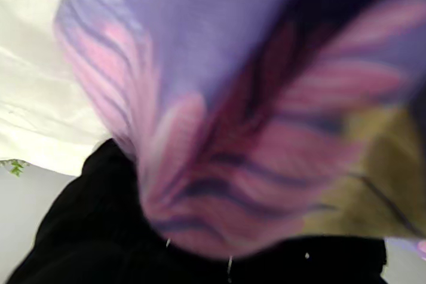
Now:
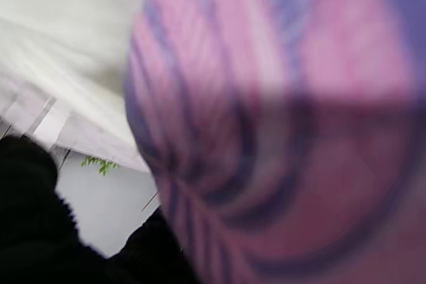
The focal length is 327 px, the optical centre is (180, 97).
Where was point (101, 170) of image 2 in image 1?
[14, 171]
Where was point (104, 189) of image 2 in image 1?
[20, 191]
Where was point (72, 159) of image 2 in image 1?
out of view
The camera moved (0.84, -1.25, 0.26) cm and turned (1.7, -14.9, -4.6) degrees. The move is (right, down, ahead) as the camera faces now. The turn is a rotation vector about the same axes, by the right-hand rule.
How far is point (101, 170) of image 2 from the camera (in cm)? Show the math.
Same point in image 1: (14, 171)
Lens distortion: small
With the camera's turn undone = (14, 171) rotated by (-1.7, 14.9, 4.6) degrees = (105, 165)
Disparity in y = 165 − 170 = -5 px, too small to triangulate
Depth by eye ≈ 82.5 cm
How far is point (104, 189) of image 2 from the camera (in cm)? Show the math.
Same point in image 1: (20, 191)
Lens distortion: small
With the camera's turn undone = (20, 191) rotated by (-1.7, 14.9, 4.6) degrees = (108, 184)
Disparity in y = 184 − 189 = -5 px, too small to triangulate
Depth by eye ≈ 79.0 cm
